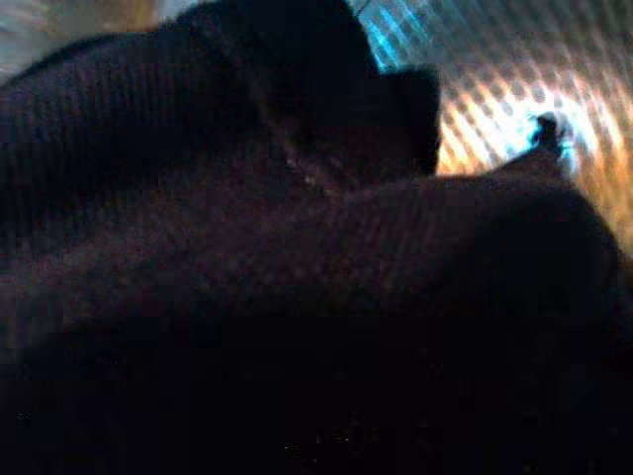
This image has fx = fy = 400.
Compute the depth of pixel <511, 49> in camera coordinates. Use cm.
About 27.3 centimetres

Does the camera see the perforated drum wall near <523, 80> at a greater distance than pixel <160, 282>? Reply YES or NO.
YES

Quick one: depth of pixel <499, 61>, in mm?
About 279 millimetres

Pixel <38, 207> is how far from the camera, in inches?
About 2.3 inches

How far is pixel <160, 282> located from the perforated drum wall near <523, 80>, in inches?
About 11.7 inches

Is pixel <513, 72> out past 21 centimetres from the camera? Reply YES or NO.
YES

